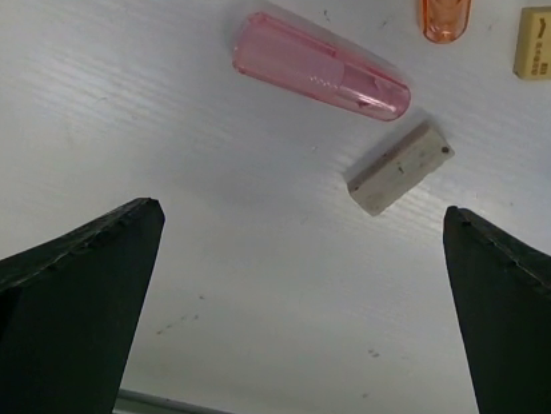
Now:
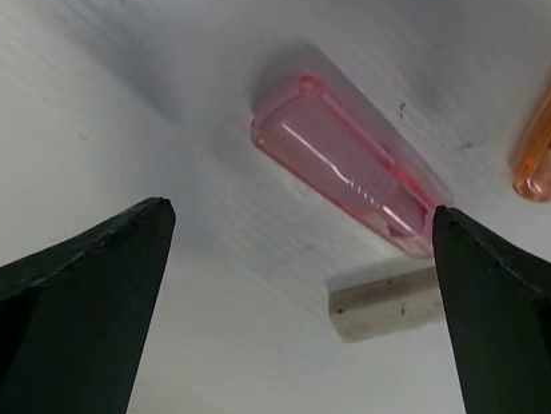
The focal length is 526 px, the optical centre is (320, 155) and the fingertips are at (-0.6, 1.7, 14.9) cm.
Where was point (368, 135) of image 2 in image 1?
[309, 39]
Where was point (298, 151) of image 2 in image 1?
[267, 65]
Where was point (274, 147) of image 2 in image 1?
[251, 67]
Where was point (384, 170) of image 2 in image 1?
[330, 58]
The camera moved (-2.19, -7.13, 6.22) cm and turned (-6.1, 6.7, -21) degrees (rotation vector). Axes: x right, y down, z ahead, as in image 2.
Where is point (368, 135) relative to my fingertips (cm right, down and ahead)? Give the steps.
Same point in image 1: (309, 39)
Lens distortion: small
With the camera's turn undone = (309, 39) rotated by (6.1, -6.7, 21) degrees = (302, -28)
Disparity in y = -28 − 135 = -163 px
Pixels from centre = -28 − 155 = -183 px
Depth = (focal length × move down − pixels from centre × move ahead) ÷ disparity = (526 × (-7.13) − (-183) × 6.22) ÷ (-163) = (-3750.38 − (-1138.26)) ÷ (-163) = -2612.12 ÷ (-163) = 16.0 cm
Right of the camera = (x − centre x) × depth ÷ focal length = (368 − 320) × 16.0 ÷ 526 = 1.5 cm
Down from the camera = (y − centre y) × depth ÷ focal length = (135 − 155) × 16.0 ÷ 526 = -0.6 cm
From the fingertips = (right, down, depth) − fingertips = (1.5, -0.6, 16.0) − (-0.6, 1.7, 14.9) = (2.1, -2.3, 1.1) cm
Between the fingers? no
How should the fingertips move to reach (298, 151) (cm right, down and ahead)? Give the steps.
Same point in image 1: (267, 65)
Lens distortion: small
With the camera's turn undone = (267, 65) rotated by (6.1, -6.7, 21) degrees = (251, -20)
Disparity in y = -20 − 151 = -171 px
Pixels from centre = -20 − 155 = -175 px
Depth = (focal length × move down − pixels from centre × move ahead) ÷ disparity = (526 × (-7.13) − (-175) × 6.22) ÷ (-171) = (-3750.38 − (-1088.5)) ÷ (-171) = -2661.88 ÷ (-171) = 15.6 cm
Right of the camera = (x − centre x) × depth ÷ focal length = (298 − 320) × 15.6 ÷ 526 = -0.7 cm
Down from the camera = (y − centre y) × depth ÷ focal length = (151 − 155) × 15.6 ÷ 526 = -0.1 cm
From the fingertips = (right, down, depth) − fingertips = (-0.7, -0.1, 15.6) − (-0.6, 1.7, 14.9) = (-0.1, -1.8, 0.7) cm
Between the fingers? no
